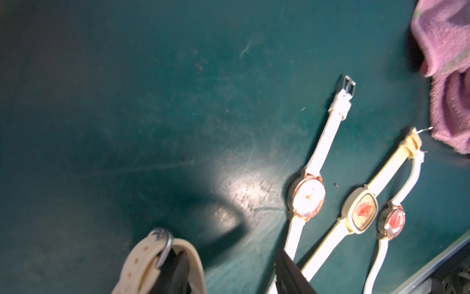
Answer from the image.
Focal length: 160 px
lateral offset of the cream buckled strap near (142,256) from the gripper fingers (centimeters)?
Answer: left 4.3
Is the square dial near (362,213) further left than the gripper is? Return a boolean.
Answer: false
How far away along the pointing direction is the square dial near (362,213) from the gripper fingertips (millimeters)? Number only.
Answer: 44
